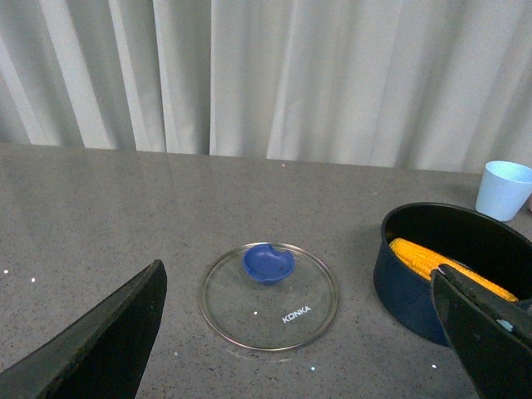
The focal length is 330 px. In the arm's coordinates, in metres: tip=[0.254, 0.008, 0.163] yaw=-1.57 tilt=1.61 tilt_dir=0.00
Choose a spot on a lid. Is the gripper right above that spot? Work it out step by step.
Lid: at (268, 295)
Spot straight below the gripper: below the picture
Error right in the picture ≈ 0.004 m
Error up in the picture ≈ 0.228 m
Picture right, in the arm's axes = (cos(yaw), sin(yaw)) = (cos(-1.57), sin(-1.57)) = (0.001, -1.000)
Picture up, in the arm's axes = (-sin(yaw), cos(yaw)) = (1.000, 0.001)
Move = error right × picture right + error up × picture up = 0.004 × (0.001, -1.000) + 0.228 × (1.000, 0.001) = (0.228, -0.004) m
Goal = tip + move = (0.254, 0.008) + (0.228, -0.004) = (0.482, 0.004) m
Length of the move = √(0.228² + (-0.004)²) = 0.228 m
Lined up (within 0.02 m)? 0.228 ≥ 0.02, so no
